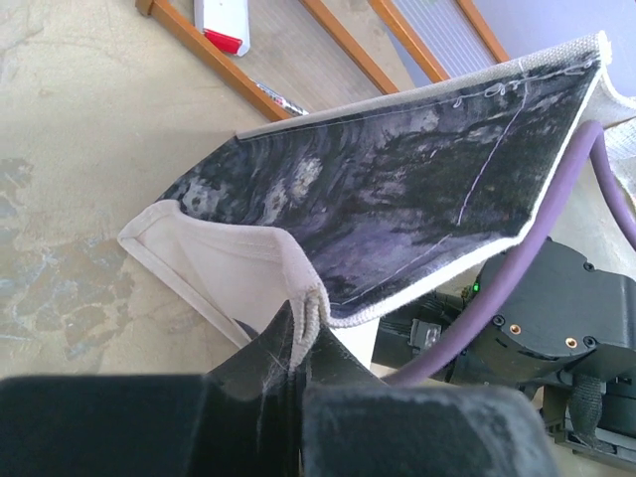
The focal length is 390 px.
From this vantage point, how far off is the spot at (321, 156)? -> It's about 24.6 cm away.
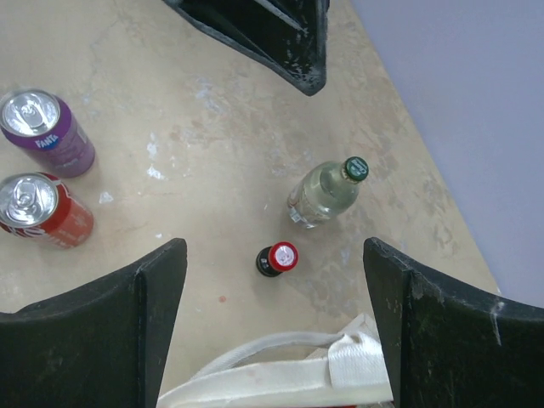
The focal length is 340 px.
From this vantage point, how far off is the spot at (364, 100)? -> It's about 58.8 cm away.
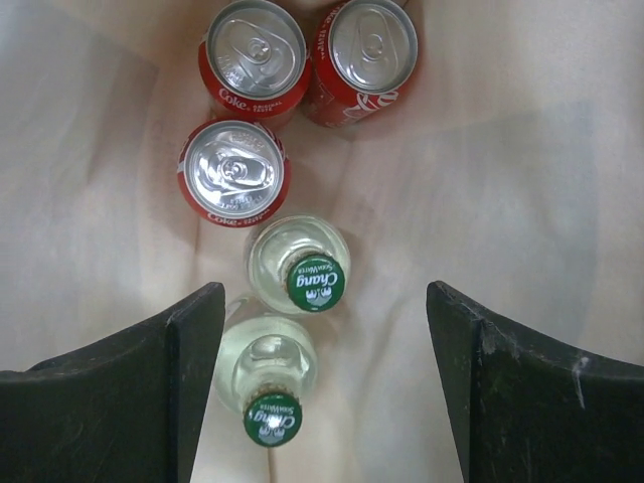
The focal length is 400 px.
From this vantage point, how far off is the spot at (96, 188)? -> It's about 30.8 cm away.
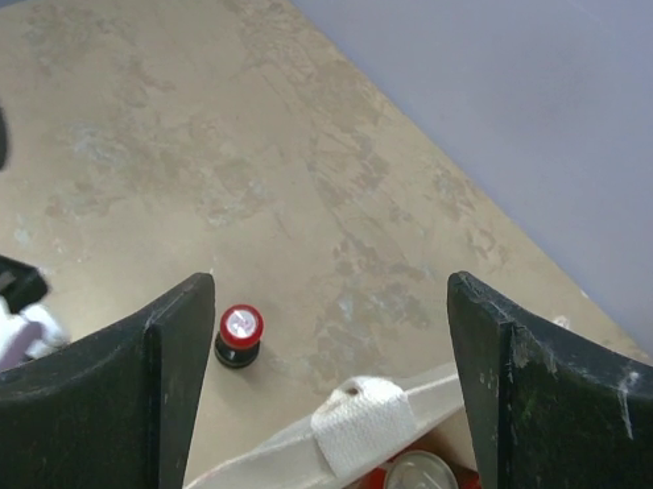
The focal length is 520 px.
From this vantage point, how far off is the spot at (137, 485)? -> It's about 9.4 cm away.
